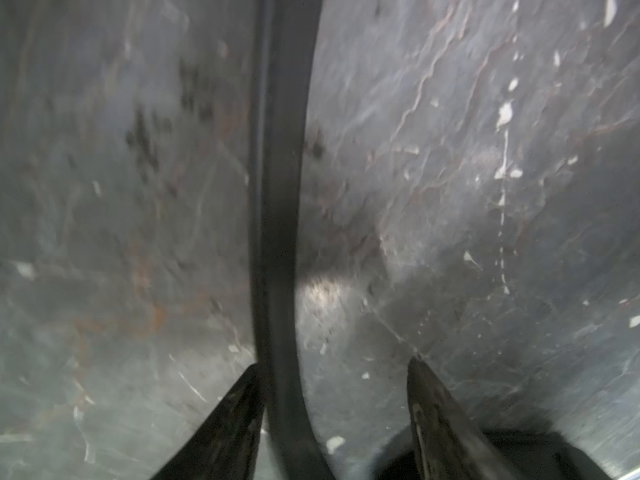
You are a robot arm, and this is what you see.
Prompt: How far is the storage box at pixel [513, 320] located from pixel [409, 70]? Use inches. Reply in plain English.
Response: No storage box in view, so I can't say.

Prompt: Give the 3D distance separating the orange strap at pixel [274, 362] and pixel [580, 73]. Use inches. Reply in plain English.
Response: I don't see an orange strap.

Prompt: Pixel [297, 372] is how far from the camera? Use inches. Reply in plain English.
Response: I'd estimate 4.5 inches.

Prompt: Does the photo show a black strap? (Y/N)
Response: Y

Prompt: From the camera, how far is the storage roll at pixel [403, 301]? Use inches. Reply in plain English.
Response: I don't see any storage roll in this image.

